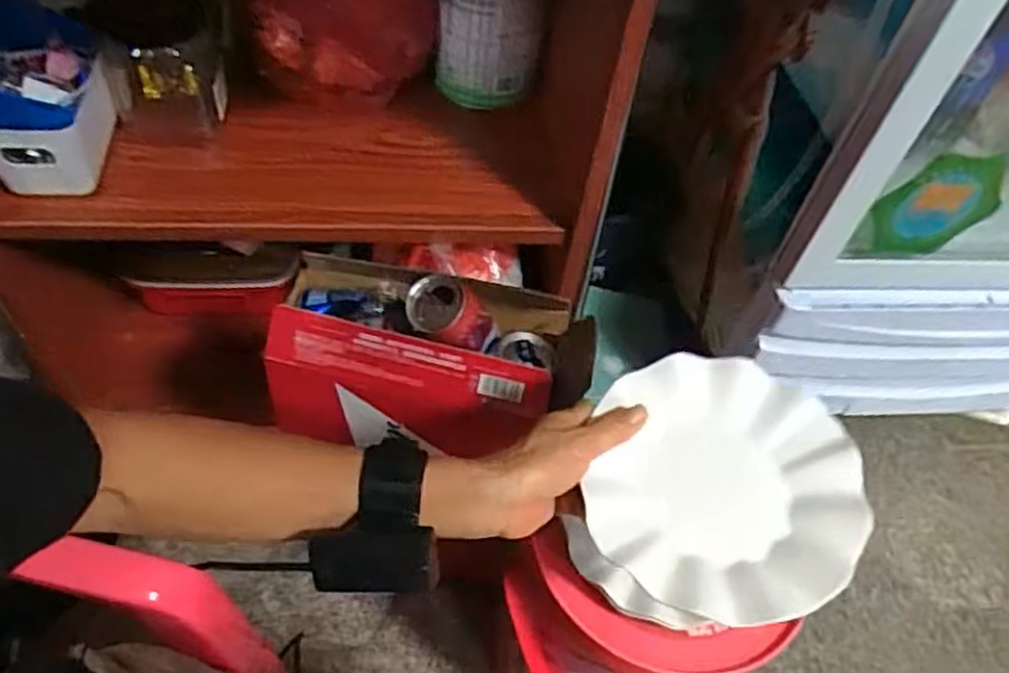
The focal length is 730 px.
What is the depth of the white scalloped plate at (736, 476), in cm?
47.9
